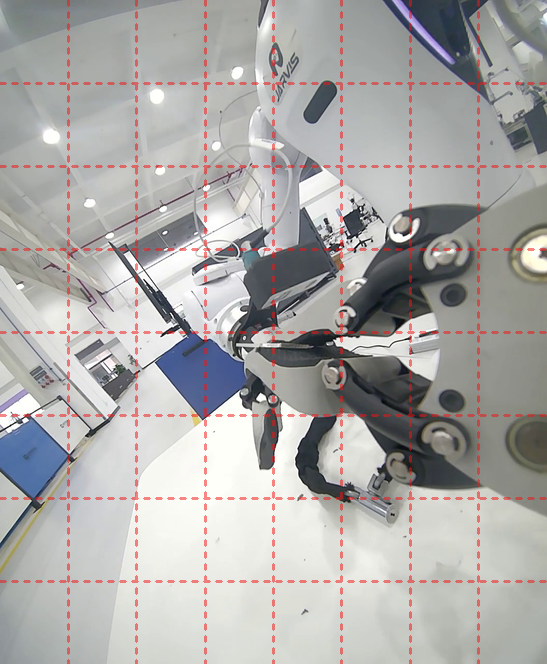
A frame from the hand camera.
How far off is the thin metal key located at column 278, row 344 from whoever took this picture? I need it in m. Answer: 0.12 metres
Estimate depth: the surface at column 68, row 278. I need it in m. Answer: 5.94 metres
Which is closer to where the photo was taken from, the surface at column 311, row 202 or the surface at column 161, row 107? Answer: the surface at column 161, row 107
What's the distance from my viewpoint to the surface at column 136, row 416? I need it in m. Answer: 4.25 metres
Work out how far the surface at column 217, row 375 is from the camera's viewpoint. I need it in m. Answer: 1.23 metres
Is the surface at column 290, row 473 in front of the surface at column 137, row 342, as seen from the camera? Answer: yes
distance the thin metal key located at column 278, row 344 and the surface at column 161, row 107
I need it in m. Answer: 5.49 metres
